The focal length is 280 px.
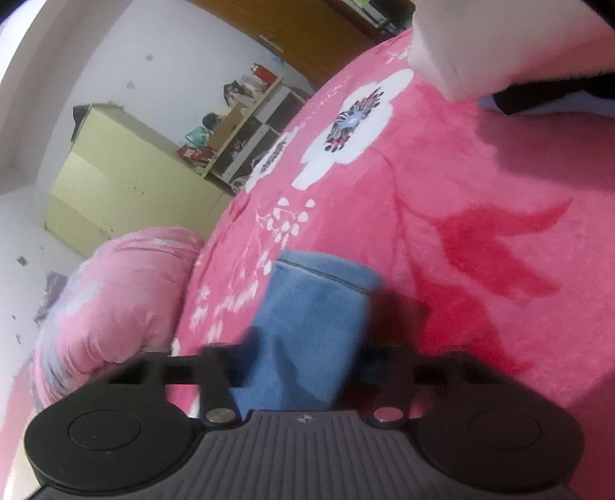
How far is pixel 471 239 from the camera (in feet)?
0.35

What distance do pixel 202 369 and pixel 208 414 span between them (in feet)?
0.07

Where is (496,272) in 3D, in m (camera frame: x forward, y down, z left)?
(0.090, 0.003, -0.071)

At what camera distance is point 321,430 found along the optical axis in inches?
2.10

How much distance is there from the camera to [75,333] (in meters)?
0.40

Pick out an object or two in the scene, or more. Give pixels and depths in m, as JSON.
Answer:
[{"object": "pale cabinet", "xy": [127, 173], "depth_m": 1.554}, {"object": "pale sleeve", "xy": [481, 46], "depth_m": 0.066}, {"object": "blanket", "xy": [461, 173], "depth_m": 0.128}]

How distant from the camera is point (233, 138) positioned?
163.9 centimetres

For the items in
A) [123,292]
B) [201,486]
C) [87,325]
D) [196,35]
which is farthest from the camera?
[196,35]

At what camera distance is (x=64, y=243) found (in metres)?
1.65

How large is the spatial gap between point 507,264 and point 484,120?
0.10 metres

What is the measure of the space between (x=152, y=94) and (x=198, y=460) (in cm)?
231.1

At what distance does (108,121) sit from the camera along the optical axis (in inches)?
53.41

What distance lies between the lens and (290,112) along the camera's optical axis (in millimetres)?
1617

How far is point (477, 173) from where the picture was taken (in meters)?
0.12

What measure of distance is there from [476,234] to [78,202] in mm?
2215

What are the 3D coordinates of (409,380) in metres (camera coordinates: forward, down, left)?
(0.070, 0.032, -0.028)

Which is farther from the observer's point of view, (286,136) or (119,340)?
(286,136)

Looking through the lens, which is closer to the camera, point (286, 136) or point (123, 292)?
point (123, 292)
